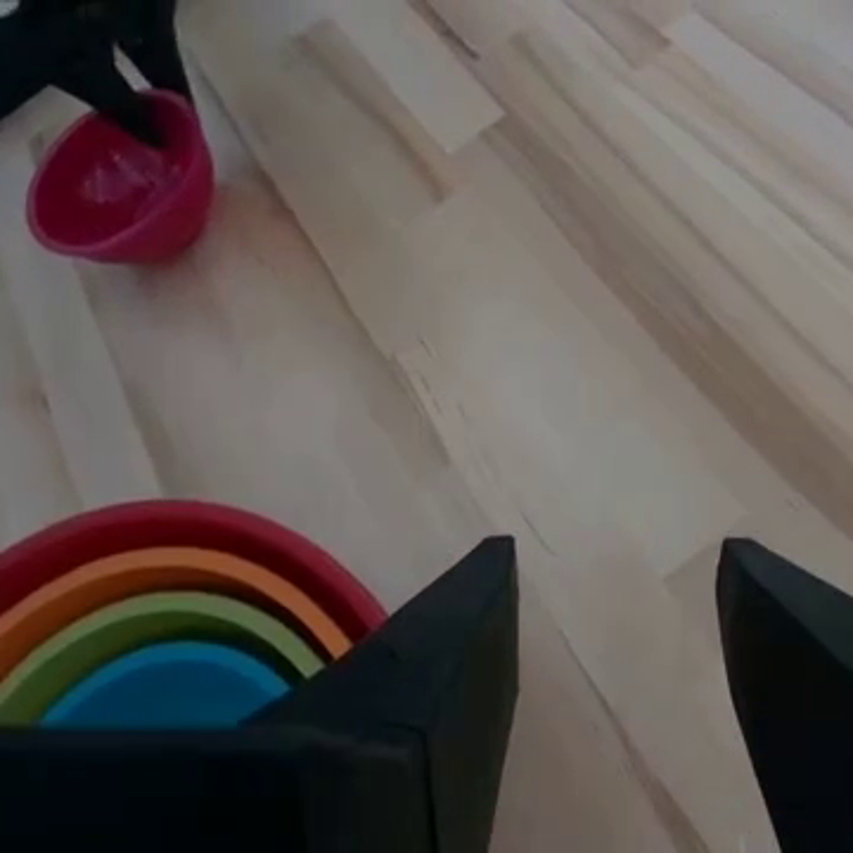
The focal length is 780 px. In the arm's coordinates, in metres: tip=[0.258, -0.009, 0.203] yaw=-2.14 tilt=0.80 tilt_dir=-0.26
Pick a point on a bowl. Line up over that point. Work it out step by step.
Bowl: pixel (178, 685)
Where the gripper would land: (736, 681)
Error right in the image: about -0.196 m
Error up in the image: about -0.003 m
Image right, in the arm's axes = (cos(yaw), sin(yaw)) = (cos(-2.14), sin(-2.14)) = (-0.539, -0.842)
Image up, in the arm's axes = (-sin(yaw), cos(yaw)) = (0.842, -0.539)
Move = error right * image right + error up * image up = -0.196 * (-0.539, -0.842) + (-0.003) * (0.842, -0.539) = (0.103, 0.167) m
Target = tip + move = (0.258, -0.009) + (0.103, 0.167) = (0.361, 0.158) m
Length of the move = sqrt(0.103^2 + 0.167^2) = 0.196 m
Already lined up (within 0.02 m)? 0.196 >= 0.02, so no
